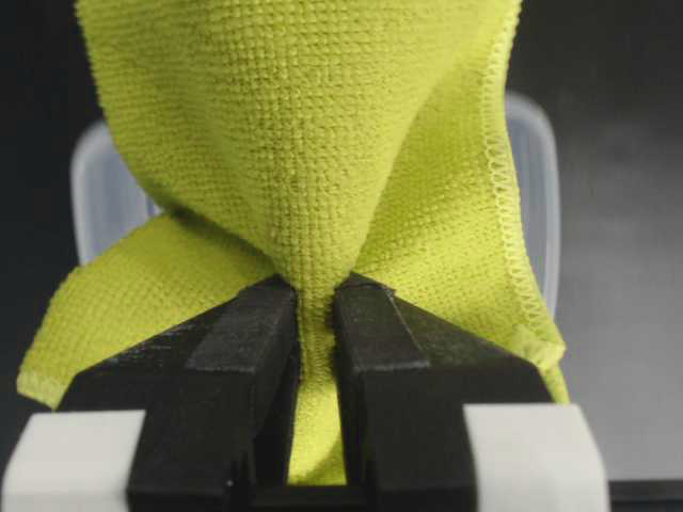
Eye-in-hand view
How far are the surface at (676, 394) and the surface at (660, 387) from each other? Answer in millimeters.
about 11 mm

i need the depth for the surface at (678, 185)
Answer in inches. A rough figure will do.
about 14 in

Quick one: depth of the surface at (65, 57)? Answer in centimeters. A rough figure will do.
about 33 cm

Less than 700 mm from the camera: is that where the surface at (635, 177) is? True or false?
true

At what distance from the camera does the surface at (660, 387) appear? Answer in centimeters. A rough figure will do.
about 39 cm

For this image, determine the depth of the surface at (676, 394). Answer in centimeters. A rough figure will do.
about 39 cm

